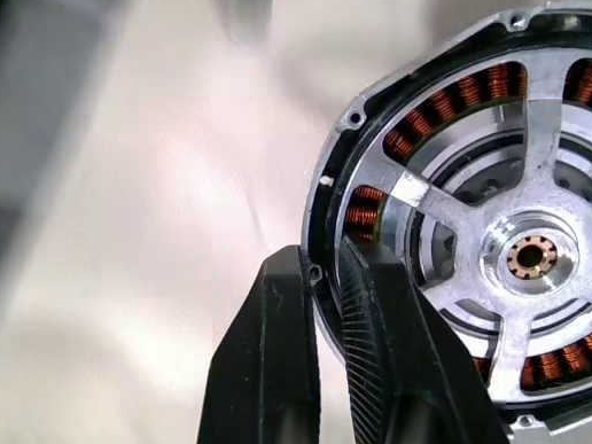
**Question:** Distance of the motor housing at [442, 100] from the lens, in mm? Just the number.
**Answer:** 97

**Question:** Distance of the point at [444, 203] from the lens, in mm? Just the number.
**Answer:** 97

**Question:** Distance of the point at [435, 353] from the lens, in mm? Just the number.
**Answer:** 64

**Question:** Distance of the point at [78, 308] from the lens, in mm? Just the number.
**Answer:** 167

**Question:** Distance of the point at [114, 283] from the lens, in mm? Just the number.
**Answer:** 165

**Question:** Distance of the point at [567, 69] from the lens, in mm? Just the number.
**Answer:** 90

